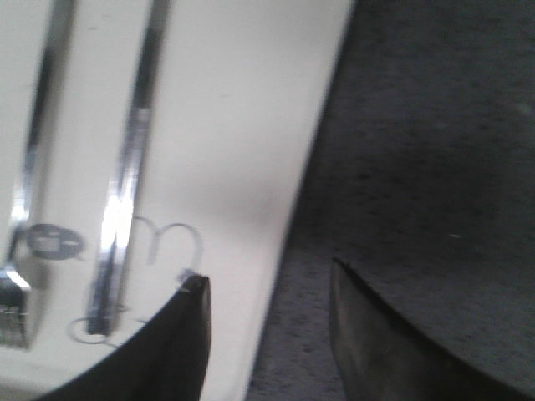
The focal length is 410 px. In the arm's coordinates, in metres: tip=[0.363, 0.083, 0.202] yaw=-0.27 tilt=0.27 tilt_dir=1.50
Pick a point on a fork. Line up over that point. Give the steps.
Fork: pixel (15, 290)
Where the gripper would land: (282, 241)
Error right in the picture ≈ -0.126 m
Error up in the picture ≈ -0.019 m
Picture right, in the arm's axes = (cos(yaw), sin(yaw)) = (cos(-0.27), sin(-0.27)) = (0.964, -0.267)
Picture up, in the arm's axes = (-sin(yaw), cos(yaw)) = (0.267, 0.964)
Move = error right × picture right + error up × picture up = -0.126 × (0.964, -0.267) + (-0.019) × (0.267, 0.964) = (-0.127, 0.015) m
Target = tip + move = (0.363, 0.083) + (-0.127, 0.015) = (0.236, 0.098) m
Length of the move = √((-0.127)² + 0.015²) = 0.128 m
Lined up before moving (within 0.02 m)? 0.128 ≥ 0.02, so no
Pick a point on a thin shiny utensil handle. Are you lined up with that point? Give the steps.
Thin shiny utensil handle: pixel (115, 230)
Where the gripper would land: (282, 241)
Error right in the picture ≈ -0.083 m
Error up in the picture ≈ 0.006 m
Picture right, in the arm's axes = (cos(yaw), sin(yaw)) = (cos(-0.27), sin(-0.27)) = (0.964, -0.267)
Picture up, in the arm's axes = (-sin(yaw), cos(yaw)) = (0.267, 0.964)
Move = error right × picture right + error up × picture up = -0.083 × (0.964, -0.267) + 0.006 × (0.267, 0.964) = (-0.078, 0.028) m
Target = tip + move = (0.363, 0.083) + (-0.078, 0.028) = (0.285, 0.111) m
Length of the move = √((-0.078)² + 0.028²) = 0.083 m
Lined up (within 0.02 m)? 0.083 ≥ 0.02, so no
